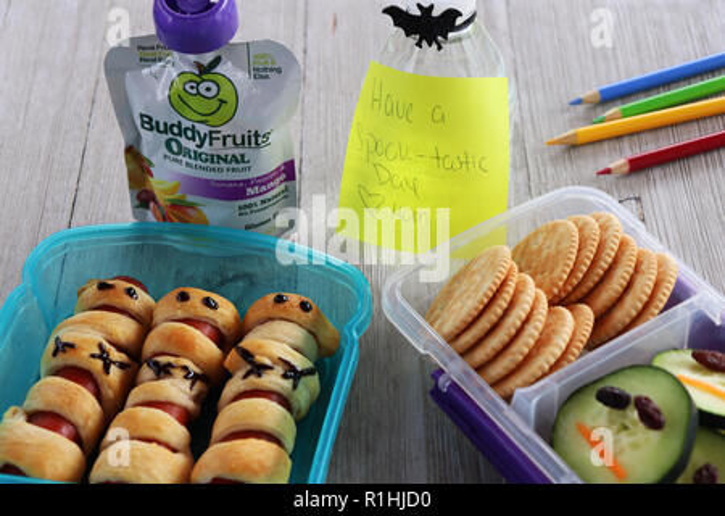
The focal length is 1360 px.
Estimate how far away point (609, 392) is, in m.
0.468
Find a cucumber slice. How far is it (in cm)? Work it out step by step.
Location: (627, 429)
Edges: (551, 444), (696, 418)
Apparent span = sqrt((696 - 551)^2 + (444 - 418)^2) = 147 px
True span: about 5.0 cm
Distance = focal length * true span / apparent span = 1360 * 5.0 / 147 = 46.3 cm
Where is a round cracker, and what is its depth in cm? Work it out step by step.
Location: (627, 300)
Edges: (595, 347), (656, 257)
Apparent span = sqrt((656 - 595)^2 + (347 - 257)^2) = 109 px
True span: about 4.1 cm
Distance = focal length * true span / apparent span = 1360 * 4.1 / 109 = 51.2 cm
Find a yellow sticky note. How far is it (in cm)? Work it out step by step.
Location: (426, 157)
Edges: (369, 242), (482, 78)
Apparent span = sqrt((482 - 369)^2 + (242 - 78)^2) = 199 px
True span: about 8.2 cm
Distance = focal length * true span / apparent span = 1360 * 8.2 / 199 = 56.0 cm
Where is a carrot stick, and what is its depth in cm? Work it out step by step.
Location: (595, 444)
Edges: (577, 423), (624, 479)
Apparent span = sqrt((624 - 577)^2 + (479 - 423)^2) = 73 px
True span: about 2.5 cm
Distance = focal length * true span / apparent span = 1360 * 2.5 / 73 = 46.6 cm
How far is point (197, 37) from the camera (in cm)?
50.5
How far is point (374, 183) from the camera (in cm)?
57.2
